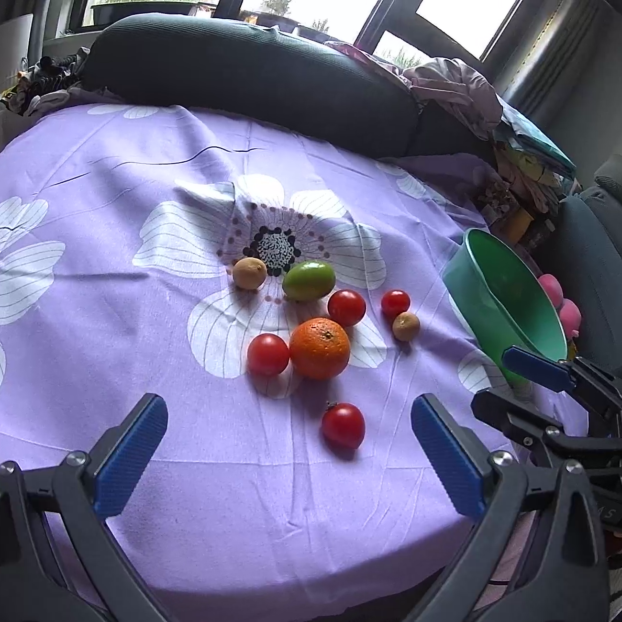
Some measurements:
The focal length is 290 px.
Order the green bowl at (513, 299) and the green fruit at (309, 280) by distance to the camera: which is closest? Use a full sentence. In the depth comparison of the green bowl at (513, 299) and the green fruit at (309, 280), the closer one is the green fruit.
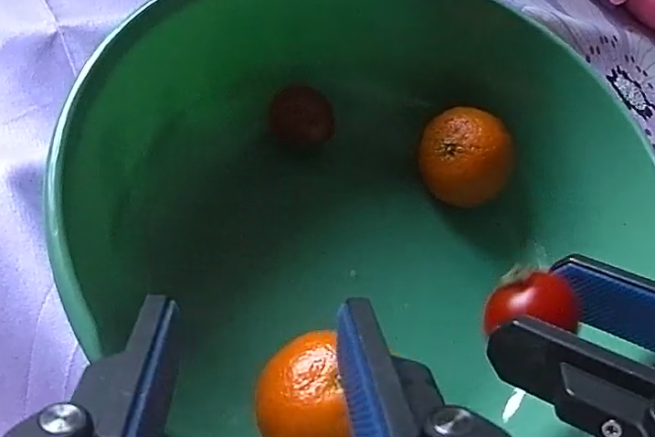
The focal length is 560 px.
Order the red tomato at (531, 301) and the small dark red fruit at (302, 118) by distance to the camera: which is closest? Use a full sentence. In the depth comparison of the red tomato at (531, 301) and the small dark red fruit at (302, 118), the closer one is the red tomato.
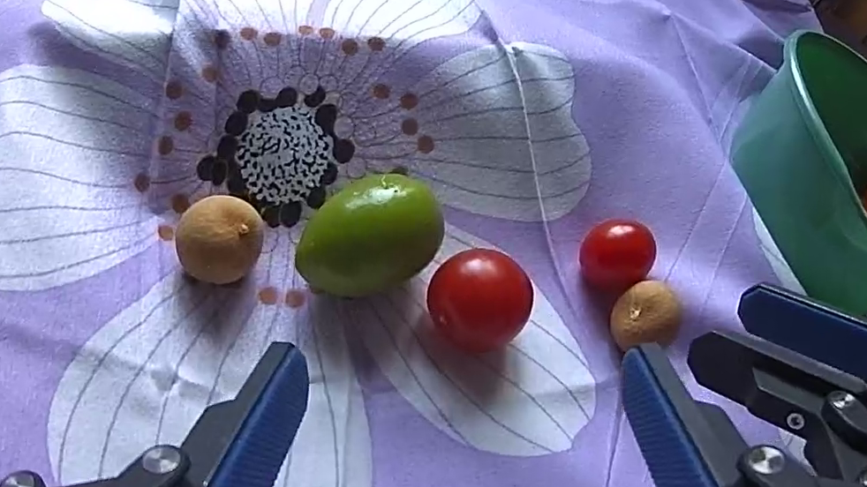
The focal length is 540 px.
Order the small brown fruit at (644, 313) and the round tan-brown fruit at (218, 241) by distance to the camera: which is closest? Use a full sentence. In the depth comparison of the small brown fruit at (644, 313) and the round tan-brown fruit at (218, 241), the closer one is the round tan-brown fruit.
